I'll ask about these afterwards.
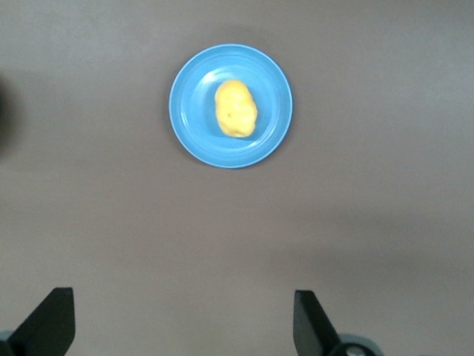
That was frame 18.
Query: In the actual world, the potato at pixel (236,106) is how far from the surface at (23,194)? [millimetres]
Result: approximately 410 millimetres
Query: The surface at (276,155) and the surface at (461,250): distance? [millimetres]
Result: approximately 359 millimetres
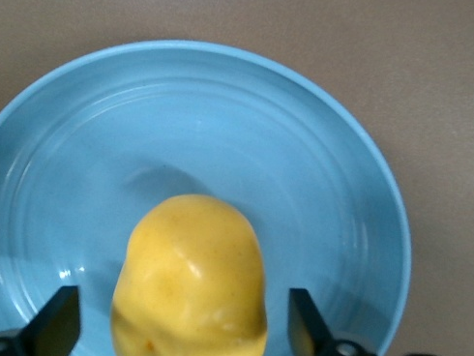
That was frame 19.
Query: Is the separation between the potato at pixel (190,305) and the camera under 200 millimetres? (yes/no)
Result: yes
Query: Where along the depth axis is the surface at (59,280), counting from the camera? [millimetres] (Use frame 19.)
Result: approximately 179 millimetres
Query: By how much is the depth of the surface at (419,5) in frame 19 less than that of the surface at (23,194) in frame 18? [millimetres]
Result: 484 millimetres
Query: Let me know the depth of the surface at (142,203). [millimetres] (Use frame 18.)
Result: approximately 647 millimetres
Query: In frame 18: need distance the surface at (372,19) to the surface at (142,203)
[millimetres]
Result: approximately 485 millimetres
